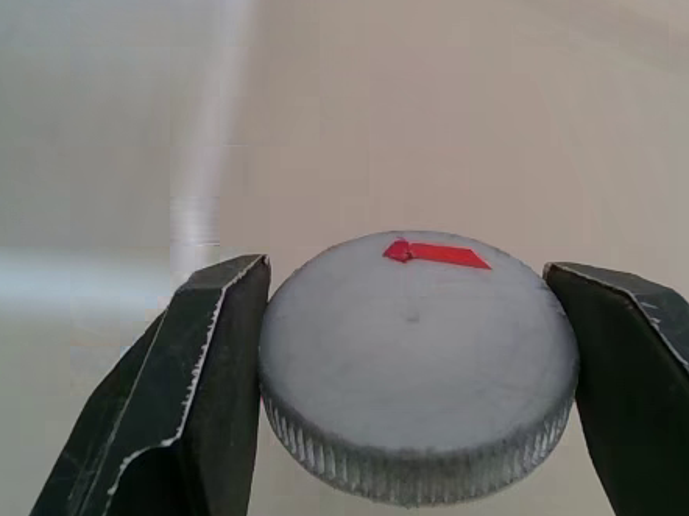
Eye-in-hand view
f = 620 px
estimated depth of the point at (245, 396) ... 8 cm
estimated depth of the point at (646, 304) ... 7 cm
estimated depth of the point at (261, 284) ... 9 cm
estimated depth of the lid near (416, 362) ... 8 cm
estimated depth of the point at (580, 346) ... 9 cm
